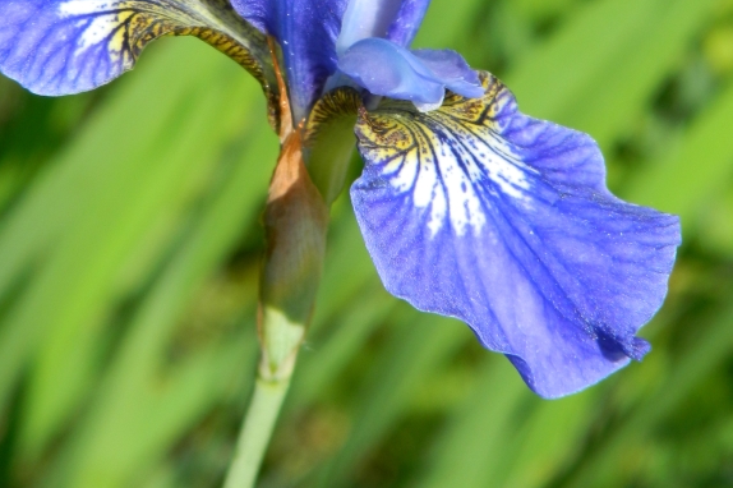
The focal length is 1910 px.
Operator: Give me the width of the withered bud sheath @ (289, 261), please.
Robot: 5 millimeters.
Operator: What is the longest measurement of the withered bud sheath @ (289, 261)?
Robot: 23 millimeters.
